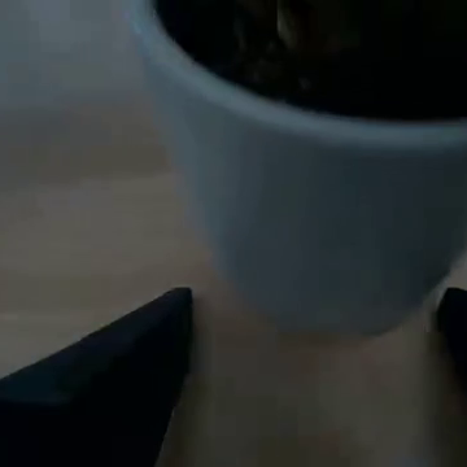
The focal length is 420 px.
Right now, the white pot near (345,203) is 2 inches from the gripper tips.
